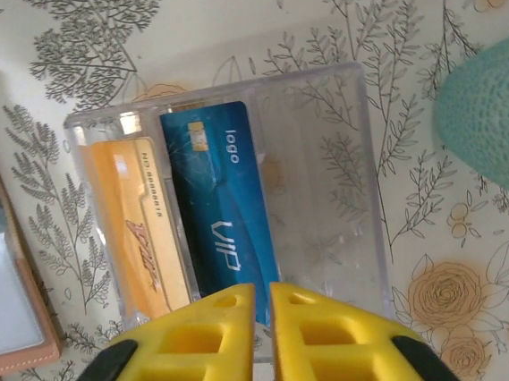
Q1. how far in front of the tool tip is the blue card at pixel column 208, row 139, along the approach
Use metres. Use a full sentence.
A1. The fingertips would draw level with the blue card at pixel column 208, row 139 after a forward move of 0.048 metres.

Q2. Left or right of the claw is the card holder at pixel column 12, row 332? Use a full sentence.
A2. Horizontally, the card holder at pixel column 12, row 332 is offset from the gripper to the left.

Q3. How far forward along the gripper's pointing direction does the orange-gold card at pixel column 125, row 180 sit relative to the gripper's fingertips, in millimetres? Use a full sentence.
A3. Along the gripper's pointing direction, the orange-gold card at pixel column 125, row 180 lies ahead of the fingertips by 58 millimetres.

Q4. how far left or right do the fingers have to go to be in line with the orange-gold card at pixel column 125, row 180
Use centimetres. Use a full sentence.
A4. The lateral shift required before the jaws line up with the orange-gold card at pixel column 125, row 180 is 5.5 centimetres to the left.

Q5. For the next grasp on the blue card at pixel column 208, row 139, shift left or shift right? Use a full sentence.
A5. Relative to the end effector, the blue card at pixel column 208, row 139 falls on the left.

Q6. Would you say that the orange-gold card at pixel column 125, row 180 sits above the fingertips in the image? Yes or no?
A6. Yes.

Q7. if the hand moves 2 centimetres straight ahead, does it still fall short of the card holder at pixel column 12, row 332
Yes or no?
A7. yes

